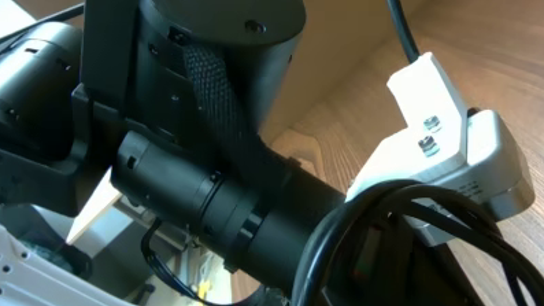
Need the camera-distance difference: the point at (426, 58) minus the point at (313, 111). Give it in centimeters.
-75.3 cm
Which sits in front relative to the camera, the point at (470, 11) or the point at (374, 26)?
the point at (470, 11)
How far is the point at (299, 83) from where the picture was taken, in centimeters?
92.6 cm
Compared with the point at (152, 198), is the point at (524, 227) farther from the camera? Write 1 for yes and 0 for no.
1
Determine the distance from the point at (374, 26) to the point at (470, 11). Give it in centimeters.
19.6 cm
